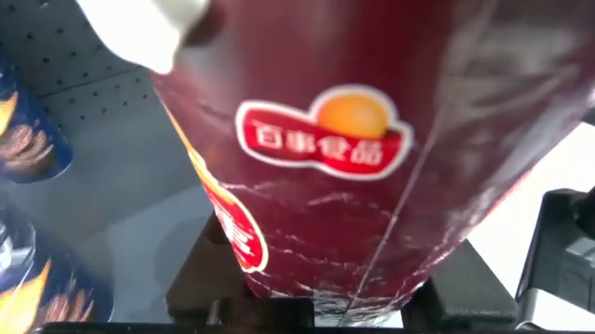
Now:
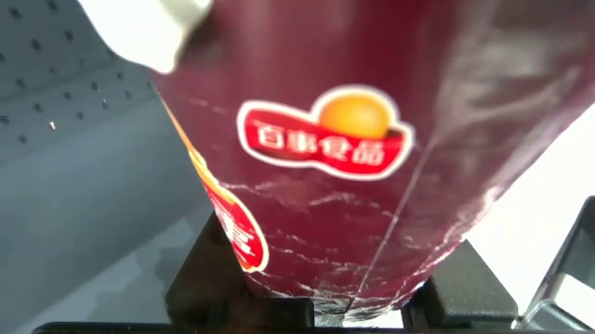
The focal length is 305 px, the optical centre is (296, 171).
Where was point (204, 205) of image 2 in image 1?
hidden
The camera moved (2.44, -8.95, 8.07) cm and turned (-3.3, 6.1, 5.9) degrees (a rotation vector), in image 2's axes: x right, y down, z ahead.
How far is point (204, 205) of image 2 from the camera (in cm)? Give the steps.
Match in image 1: hidden, so can't triangulate
Depth ≈ 27.9 cm
